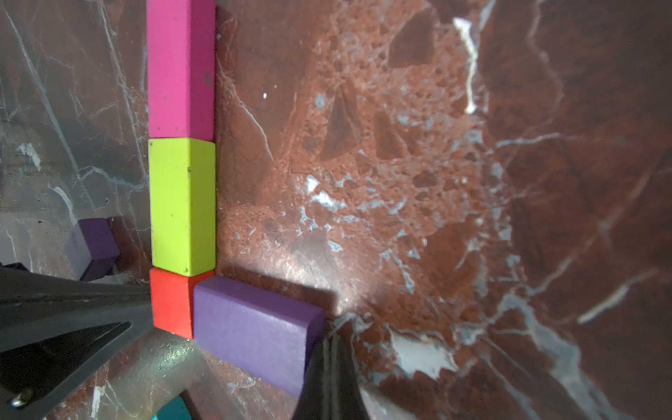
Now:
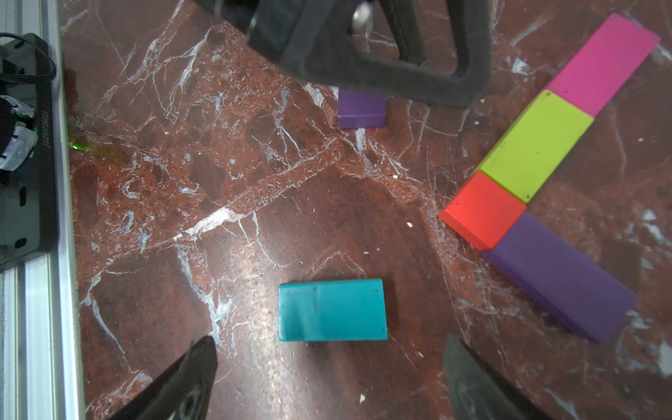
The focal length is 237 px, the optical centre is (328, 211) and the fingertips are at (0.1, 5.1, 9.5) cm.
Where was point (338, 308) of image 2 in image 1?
out of view
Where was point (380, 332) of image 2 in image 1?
out of view
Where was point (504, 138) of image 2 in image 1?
[151, 218]
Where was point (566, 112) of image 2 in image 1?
[169, 152]
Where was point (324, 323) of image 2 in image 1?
out of view
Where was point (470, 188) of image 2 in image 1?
[155, 293]
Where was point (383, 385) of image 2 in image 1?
out of view
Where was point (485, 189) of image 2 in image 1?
[163, 284]
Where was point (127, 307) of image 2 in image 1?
out of view
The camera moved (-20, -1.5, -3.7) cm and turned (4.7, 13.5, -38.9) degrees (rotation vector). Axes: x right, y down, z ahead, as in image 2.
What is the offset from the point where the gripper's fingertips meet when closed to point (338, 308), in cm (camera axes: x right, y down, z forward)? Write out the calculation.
In image 1: out of view, so can't triangulate
Depth ≈ 13.1 cm
Right of the camera ≈ 0.6 cm
Down from the camera ≈ 5.0 cm
Offset = (right, down, depth) − fingertips = (0.6, 5.0, 13.1) − (0.1, 5.1, 9.5) = (0.5, -0.1, 3.6) cm
If I closed now, would that point be between the fingertips? no
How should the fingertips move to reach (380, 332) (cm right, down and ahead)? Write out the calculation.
In image 1: out of view, so can't triangulate
Depth ≈ 12.6 cm
Right of the camera ≈ 2.8 cm
Down from the camera ≈ 6.0 cm
Offset = (right, down, depth) − fingertips = (2.8, 6.0, 12.6) − (0.1, 5.1, 9.5) = (2.7, 0.9, 3.1) cm
If I closed now, would that point be between the fingertips? no
